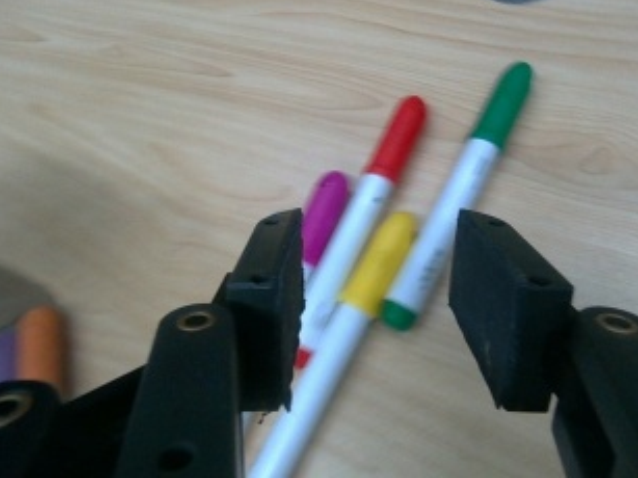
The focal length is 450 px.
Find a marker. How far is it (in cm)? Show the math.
Position in the image: (412, 287)
Endpoints: (445, 187), (474, 203)
Size in pixels = √((474 - 445)² + (203 - 187)²) = 33 px
Real size ≈ 1.4 cm
Depth = focal length · real size / size in pixels = 450 · 1.4 / 33 = 19.1 cm
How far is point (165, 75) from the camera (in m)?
0.289
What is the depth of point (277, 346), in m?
0.079
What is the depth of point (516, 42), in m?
0.229
